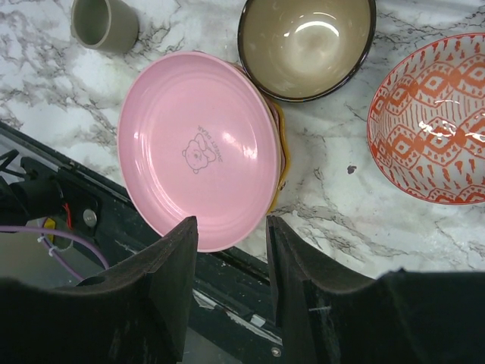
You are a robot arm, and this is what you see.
Prompt: How should the gripper move laterally to back off from the small grey-green cup: to the right or to the left?
Response: Right

Prompt: The brown bowl at pixel (301, 48) is where the small grey-green cup has to end up. Which way does it move, left or right?
Response: Right

Prompt: To line up with the red-patterned bowl at pixel (427, 119), should the gripper head left or head right?
Response: Right

Prompt: Considering only the image's vertical axis, to reach the small grey-green cup, which way does the red-patterned bowl at pixel (427, 119) need to move?
Response: Up

